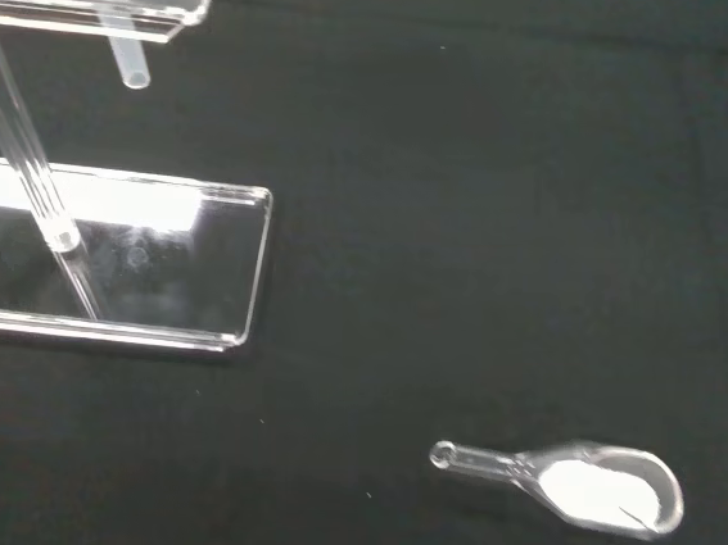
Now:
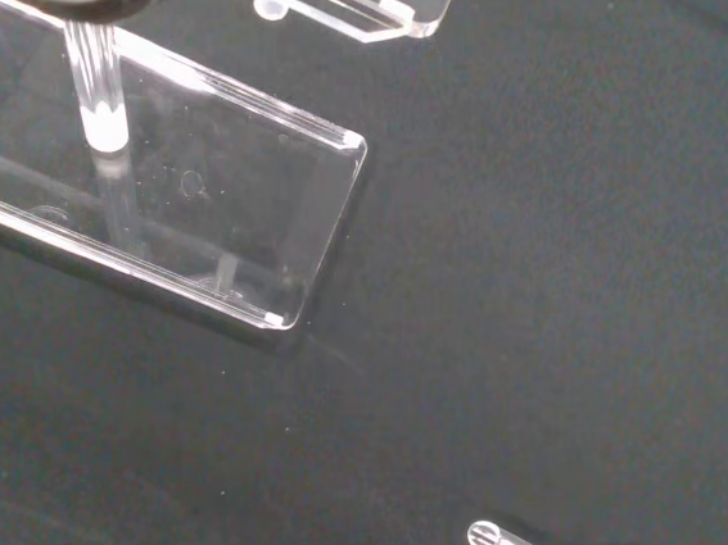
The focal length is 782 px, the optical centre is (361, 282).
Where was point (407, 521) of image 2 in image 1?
[379, 466]
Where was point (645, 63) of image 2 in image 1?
[480, 75]
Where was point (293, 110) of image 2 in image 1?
[206, 185]
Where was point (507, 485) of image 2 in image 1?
[456, 417]
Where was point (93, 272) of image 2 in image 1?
[74, 344]
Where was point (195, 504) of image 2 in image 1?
[199, 498]
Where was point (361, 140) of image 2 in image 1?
[265, 191]
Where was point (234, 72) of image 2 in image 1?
[156, 171]
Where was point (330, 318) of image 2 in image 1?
[275, 328]
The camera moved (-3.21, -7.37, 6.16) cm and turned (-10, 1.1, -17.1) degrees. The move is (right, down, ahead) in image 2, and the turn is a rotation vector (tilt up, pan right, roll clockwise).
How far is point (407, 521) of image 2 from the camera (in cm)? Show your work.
Match in image 1: (379, 466)
Lens distortion: small
Without the rotation = (379, 466) rotated by (10, -1.1, 17.1) degrees = (330, 323)
Parallax in y = 323 − 521 = -198 px
Pixels from centre = 323 − 282 = 41 px
Depth = (focal length × move down − pixels from centre × move ahead) ÷ parallax = (782 × (-7.37) − 41 × 6.16) ÷ (-198) = (-5763.34 − 252.56) ÷ (-198) = -6015.9 ÷ (-198) = 30.4 cm
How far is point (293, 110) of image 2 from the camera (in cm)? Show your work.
Match in image 1: (206, 185)
Lens distortion: small
Without the rotation = (206, 185) rotated by (10, -1.1, 17.1) degrees = (241, -3)
Parallax in y = -3 − 110 = -113 px
Pixels from centre = -3 − 282 = -285 px
Depth = (focal length × move down − pixels from centre × move ahead) ÷ parallax = (782 × (-7.37) − (-285) × 6.16) ÷ (-113) = (-5763.34 − (-1755.6)) ÷ (-113) = -4007.74 ÷ (-113) = 35.5 cm
